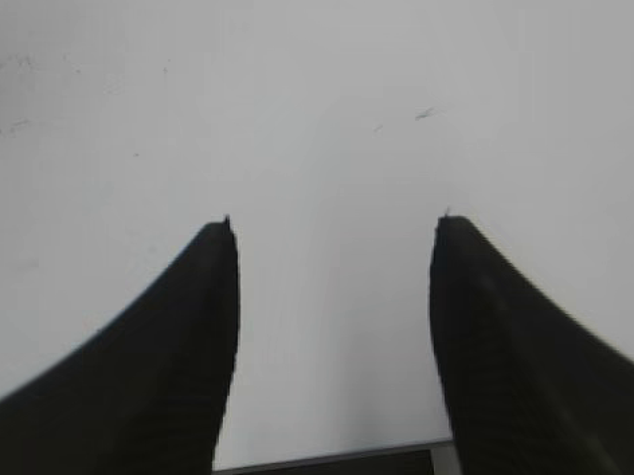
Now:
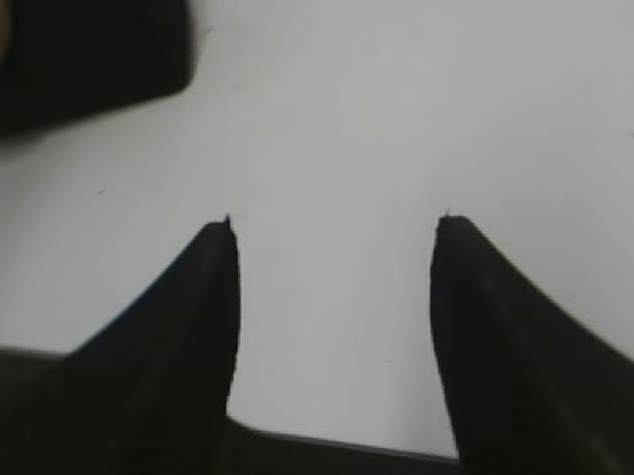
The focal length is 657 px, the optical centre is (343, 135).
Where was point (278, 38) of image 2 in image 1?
[66, 66]
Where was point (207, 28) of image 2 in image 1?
out of view
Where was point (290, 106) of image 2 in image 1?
[85, 136]
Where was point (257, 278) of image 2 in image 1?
[62, 323]
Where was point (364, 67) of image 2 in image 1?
[161, 86]
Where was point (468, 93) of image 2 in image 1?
[267, 99]
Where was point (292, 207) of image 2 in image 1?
[95, 241]
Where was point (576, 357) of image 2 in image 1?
on the gripper
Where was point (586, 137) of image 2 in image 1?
[379, 127]
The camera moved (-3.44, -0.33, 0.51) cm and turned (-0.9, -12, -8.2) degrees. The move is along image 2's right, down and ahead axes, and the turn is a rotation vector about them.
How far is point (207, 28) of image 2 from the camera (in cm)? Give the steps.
Same point in image 1: out of view, so can't triangulate
Depth by eye ≈ 47.1 cm
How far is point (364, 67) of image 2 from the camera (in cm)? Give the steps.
Same point in image 1: (161, 86)
Lens distortion: small
Corrected for the turn = (161, 86) rotated by (0.9, 12, 8.2) degrees = (312, 62)
Disparity in x = 312 - 364 = -52 px
Pixels from centre = 312 - 343 = -31 px
Depth = (focal length · move right - pixels from centre · move ahead) / disparity = (657 · (-3.44) - (-31) · 0.51) / (-52) = (-2260.08 - (-15.81)) / (-52) = -2244.27 / (-52) = 43.2 cm
